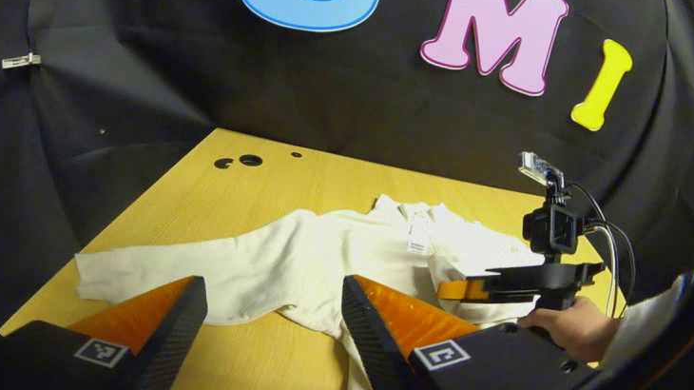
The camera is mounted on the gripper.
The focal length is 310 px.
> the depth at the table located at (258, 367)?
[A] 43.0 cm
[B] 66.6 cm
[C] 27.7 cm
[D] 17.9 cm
C
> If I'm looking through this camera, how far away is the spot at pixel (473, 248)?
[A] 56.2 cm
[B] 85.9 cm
A
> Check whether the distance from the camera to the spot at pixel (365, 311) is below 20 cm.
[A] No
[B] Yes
B
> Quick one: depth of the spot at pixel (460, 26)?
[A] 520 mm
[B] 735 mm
A
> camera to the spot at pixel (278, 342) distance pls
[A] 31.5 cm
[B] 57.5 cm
A
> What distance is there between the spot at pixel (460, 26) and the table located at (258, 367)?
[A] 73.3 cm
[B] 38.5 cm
A
